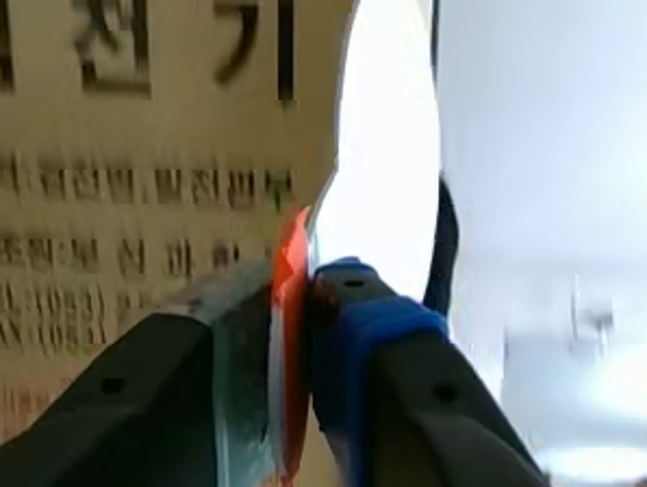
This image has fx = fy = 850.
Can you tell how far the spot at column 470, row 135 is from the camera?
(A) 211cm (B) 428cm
(A) 211cm
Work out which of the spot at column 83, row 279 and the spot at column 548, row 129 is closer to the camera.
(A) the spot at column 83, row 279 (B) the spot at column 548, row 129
(A) the spot at column 83, row 279
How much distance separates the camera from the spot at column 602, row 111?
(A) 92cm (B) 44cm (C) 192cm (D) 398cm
(C) 192cm
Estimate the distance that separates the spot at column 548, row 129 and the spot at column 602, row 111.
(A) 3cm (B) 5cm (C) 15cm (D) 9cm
(C) 15cm
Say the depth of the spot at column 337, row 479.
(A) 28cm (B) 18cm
(B) 18cm
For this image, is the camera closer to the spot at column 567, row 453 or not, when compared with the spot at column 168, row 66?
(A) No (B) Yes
(A) No
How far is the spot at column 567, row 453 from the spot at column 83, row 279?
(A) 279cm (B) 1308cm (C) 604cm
(A) 279cm
